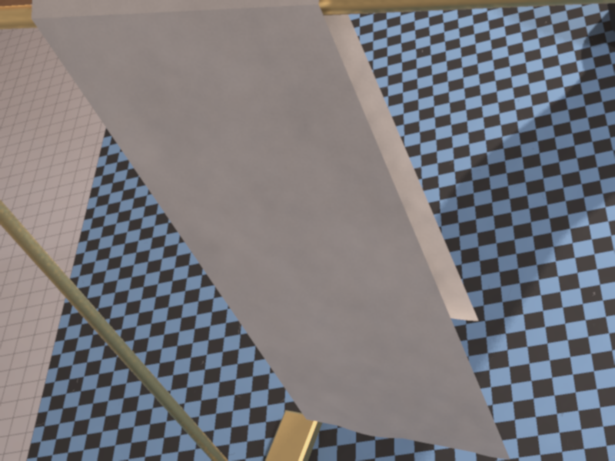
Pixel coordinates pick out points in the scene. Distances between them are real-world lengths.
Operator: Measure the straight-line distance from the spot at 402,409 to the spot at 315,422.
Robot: About 28.7 cm apart.
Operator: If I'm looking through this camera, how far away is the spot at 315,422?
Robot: Maybe 77.2 cm.
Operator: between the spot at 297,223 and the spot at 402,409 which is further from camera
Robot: the spot at 402,409
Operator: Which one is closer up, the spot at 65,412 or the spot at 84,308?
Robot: The spot at 84,308, it seems.
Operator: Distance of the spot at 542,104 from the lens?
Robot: Estimated at 91.2 cm.
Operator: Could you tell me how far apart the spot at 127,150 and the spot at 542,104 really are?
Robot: Looks like 58.9 cm.
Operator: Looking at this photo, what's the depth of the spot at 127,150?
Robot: Roughly 40.0 cm.
